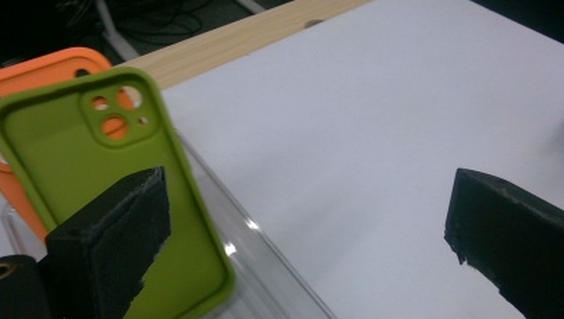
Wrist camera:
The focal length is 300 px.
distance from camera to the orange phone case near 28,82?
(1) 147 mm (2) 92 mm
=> 1
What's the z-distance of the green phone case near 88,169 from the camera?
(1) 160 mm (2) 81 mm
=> 1
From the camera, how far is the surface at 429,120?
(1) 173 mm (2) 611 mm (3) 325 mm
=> 3
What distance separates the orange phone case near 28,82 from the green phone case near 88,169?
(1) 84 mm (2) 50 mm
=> 2
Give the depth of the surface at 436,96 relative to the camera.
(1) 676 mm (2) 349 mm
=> 2
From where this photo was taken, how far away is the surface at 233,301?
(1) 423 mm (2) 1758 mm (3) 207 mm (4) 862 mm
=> 3
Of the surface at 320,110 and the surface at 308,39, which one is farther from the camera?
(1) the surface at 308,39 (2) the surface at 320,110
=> 1
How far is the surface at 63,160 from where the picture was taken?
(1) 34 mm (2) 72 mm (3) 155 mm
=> 3
